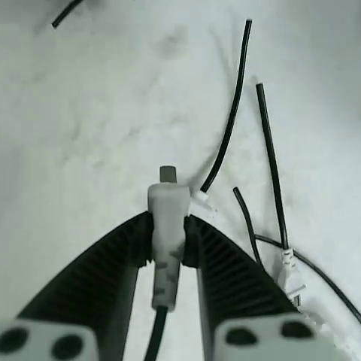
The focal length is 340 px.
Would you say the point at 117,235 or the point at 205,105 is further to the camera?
the point at 205,105

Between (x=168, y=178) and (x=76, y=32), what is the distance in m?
0.17

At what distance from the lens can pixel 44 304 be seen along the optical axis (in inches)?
3.49

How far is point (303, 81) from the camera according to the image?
10.86 inches

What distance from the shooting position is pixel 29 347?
7.2cm

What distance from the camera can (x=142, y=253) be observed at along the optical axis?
12.6 cm

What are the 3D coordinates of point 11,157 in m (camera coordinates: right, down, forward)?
(-0.128, -0.017, 0.257)

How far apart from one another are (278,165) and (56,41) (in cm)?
19.6

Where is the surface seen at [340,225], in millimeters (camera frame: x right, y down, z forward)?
(132, 38, 288)

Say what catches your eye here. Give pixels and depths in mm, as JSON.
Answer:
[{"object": "two-prong plug", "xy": [166, 201], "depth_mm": 137}]

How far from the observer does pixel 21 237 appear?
0.26 metres

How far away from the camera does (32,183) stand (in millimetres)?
259

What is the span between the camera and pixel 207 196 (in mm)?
273

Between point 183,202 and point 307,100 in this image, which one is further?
point 307,100

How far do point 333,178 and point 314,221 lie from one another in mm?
39

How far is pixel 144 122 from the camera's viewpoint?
26.4 cm

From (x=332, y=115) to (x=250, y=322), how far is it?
9.45 inches

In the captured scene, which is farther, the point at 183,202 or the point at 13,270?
the point at 13,270
